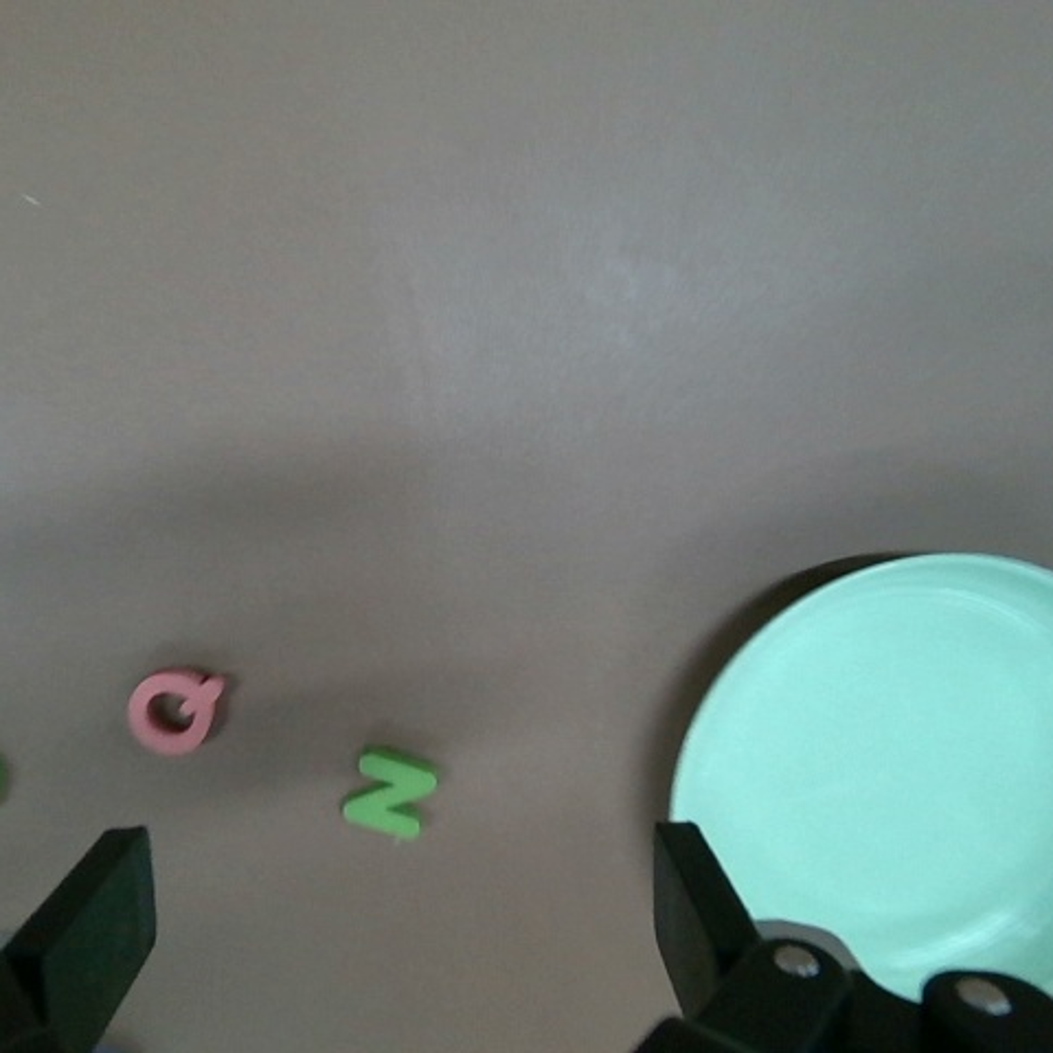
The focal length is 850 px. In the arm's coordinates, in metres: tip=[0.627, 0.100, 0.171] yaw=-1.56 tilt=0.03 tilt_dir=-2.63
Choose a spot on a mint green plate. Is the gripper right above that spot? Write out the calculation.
Mint green plate: at (915, 777)
Going straight down, the gripper lands at: (421, 621)
Gap right in the image ≈ 0.200 m
Gap up in the image ≈ -0.069 m
Image right, in the arm's axes = (cos(yaw), sin(yaw)) = (cos(-1.56), sin(-1.56)) = (0.011, -1.000)
Image up, in the arm's axes = (-sin(yaw), cos(yaw)) = (1.000, 0.011)
Move = gap right × image right + gap up × image up = 0.200 × (0.011, -1.000) + (-0.069) × (1.000, 0.011) = (-0.067, -0.201) m
Goal = tip + move = (0.627, 0.100) + (-0.067, -0.201) = (0.560, -0.101) m
Length of the move = √((-0.067)² + (-0.201)²) = 0.212 m
Lined up (within 0.02 m)? 0.212 ≥ 0.02, so no
